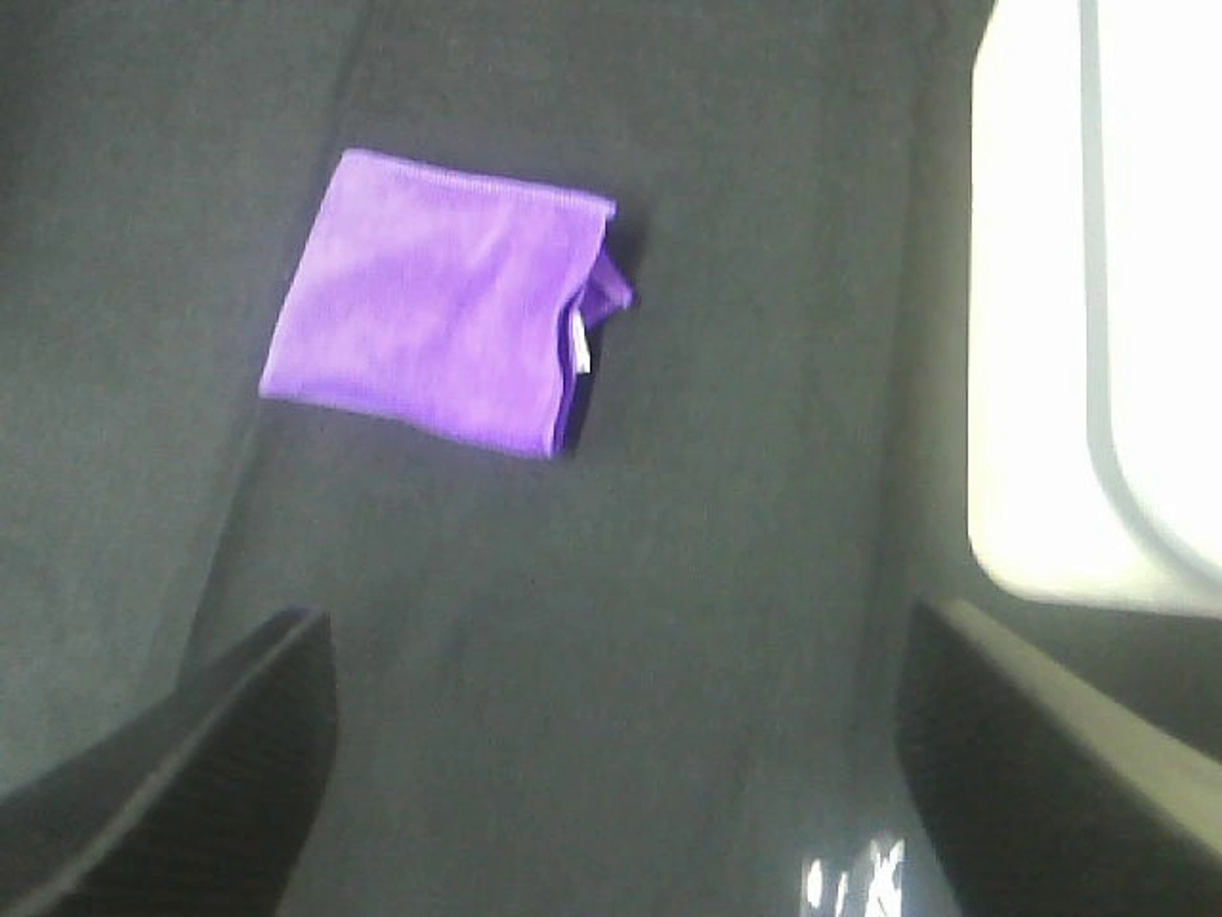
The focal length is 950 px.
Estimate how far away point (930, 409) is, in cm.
48.5
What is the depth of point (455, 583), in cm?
49.2
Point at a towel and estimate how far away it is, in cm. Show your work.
Pixel: (447, 291)
Edges: (298, 265), (585, 331)
Apparent span = √((585 - 298)² + (331 - 265)²) = 294 px
Real span ≈ 16.3 cm
Depth = focal length · real span / apparent span = 950 · 16.3 / 294 = 52.7 cm
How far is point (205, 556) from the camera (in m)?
0.51
